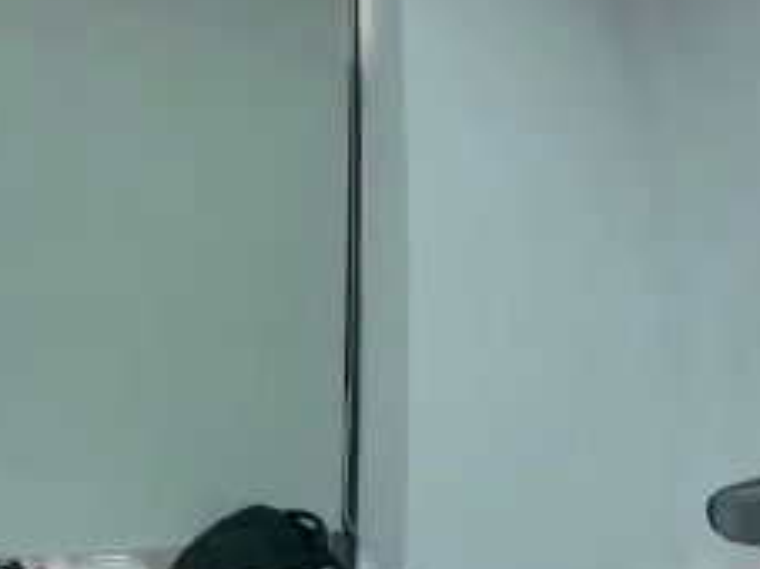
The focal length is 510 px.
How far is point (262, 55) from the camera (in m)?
1.219
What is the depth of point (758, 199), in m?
1.190
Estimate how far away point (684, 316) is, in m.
1.411
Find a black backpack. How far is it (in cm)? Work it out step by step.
Pixel: (259, 540)
Edge pixels: (175, 560), (327, 532)
Size in the image = √((327 - 175)² + (560 - 532)²) = 155 px
Physical size ≈ 32.3 cm
Depth = focal length × physical size / size in the image = 510 × 32.3 / 155 = 106.3 cm
